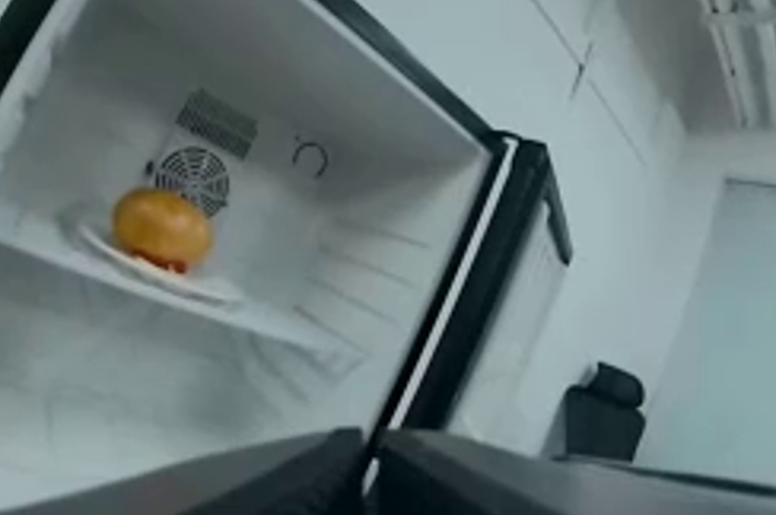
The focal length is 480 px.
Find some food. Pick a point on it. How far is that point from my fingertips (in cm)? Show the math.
Where the fingertips would meet: pixel (412, 415), depth: about 11.0 cm
Food: pixel (163, 227), depth: about 38.0 cm
Forward = object depth - fingertip depth = 38.0 - 11.0 = 27.0 cm
Right of the fingertips: about -18.7 cm
Down from the fingertips: about -2.6 cm
Straight-line distance = sqrt(forward^2 + right^2 + down^2) = sqrt(27.0^2 + (-18.7)^2 + (-2.6)^2) = 32.9 cm
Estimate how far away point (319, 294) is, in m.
0.556
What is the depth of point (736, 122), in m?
2.664
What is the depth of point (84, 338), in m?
0.448
